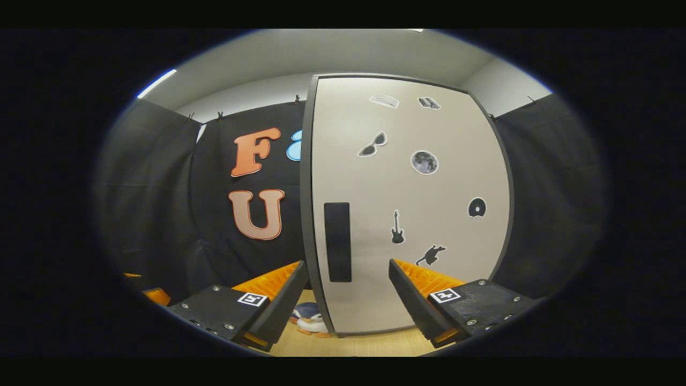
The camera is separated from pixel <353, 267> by 0.23 m.
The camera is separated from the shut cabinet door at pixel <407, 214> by 0.22 m.
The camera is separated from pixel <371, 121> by 0.22 m.
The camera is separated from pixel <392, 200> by 0.22 m.
